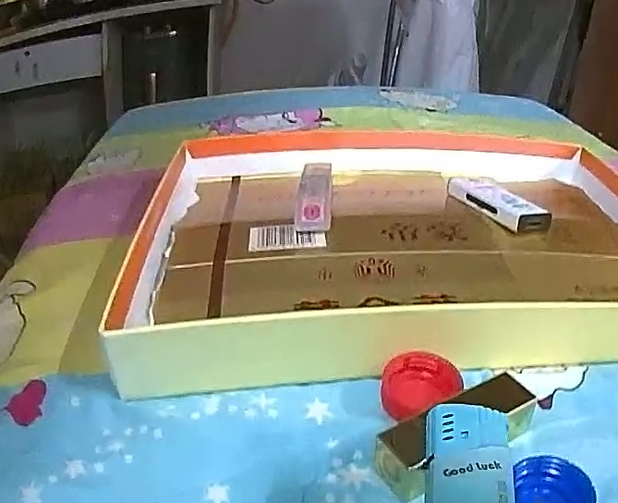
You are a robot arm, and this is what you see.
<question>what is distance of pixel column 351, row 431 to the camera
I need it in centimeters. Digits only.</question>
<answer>19.4</answer>
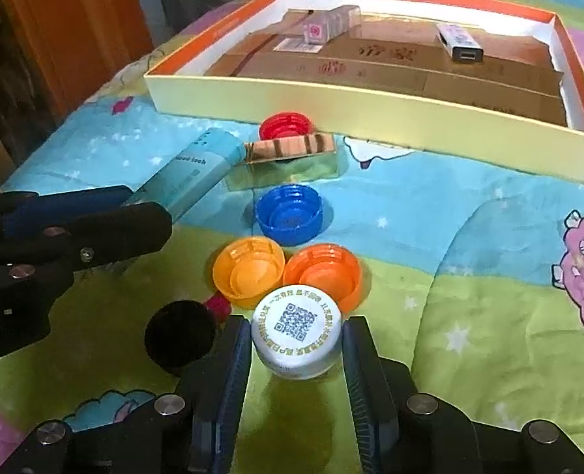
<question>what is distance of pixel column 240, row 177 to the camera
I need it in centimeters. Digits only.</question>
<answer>20.9</answer>
